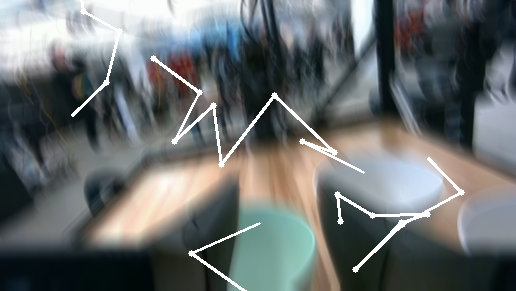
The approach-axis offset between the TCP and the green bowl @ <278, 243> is 6 inches.
